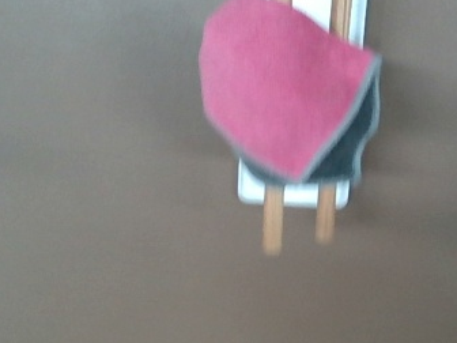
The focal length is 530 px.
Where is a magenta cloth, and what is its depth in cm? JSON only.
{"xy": [283, 83], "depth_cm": 33.9}
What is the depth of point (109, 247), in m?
0.53
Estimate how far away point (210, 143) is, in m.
0.50
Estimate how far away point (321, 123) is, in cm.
34.9
